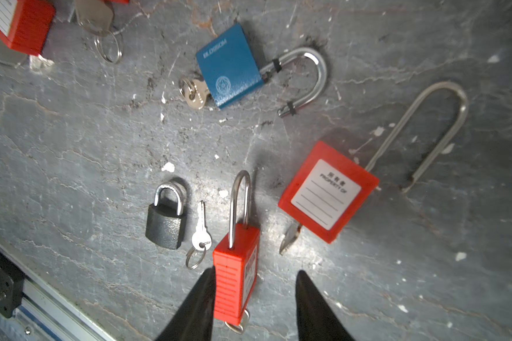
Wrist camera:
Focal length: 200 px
**Does shifting the key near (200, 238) leftward increase its distance from the gripper?
A: Yes
B: No**
A

**Is the end effector positioned to the left of the blue padlock near (233, 76)?
A: Yes
B: No**
B

**Is the small red padlock near (235, 254) situated farther than 1.5 inches from the tips of the gripper's fingers, straight-line?
A: No
B: Yes**
A

**How should the gripper move sideways to get away from the red lock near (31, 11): to the left or to the right?
A: right
B: left**
A

**Is the gripper to the left or right of the black padlock near (165, 230) in the image?
A: right
B: left**
A

**On screen, must the red lock move down or up to reach the black padlock near (165, 230)?
A: up
B: down**
B

**The red lock doesn't move. Which direction in the frame, up or down, does the key have to travel to reach it?
A: up
B: down**
A

